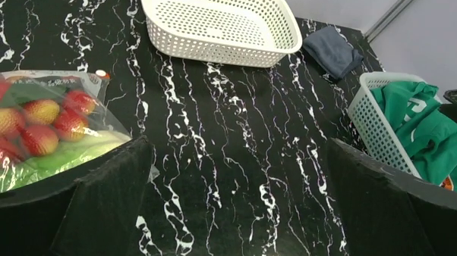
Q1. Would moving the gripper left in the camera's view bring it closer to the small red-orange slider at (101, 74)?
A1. yes

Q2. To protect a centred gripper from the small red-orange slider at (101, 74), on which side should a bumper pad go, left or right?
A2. left

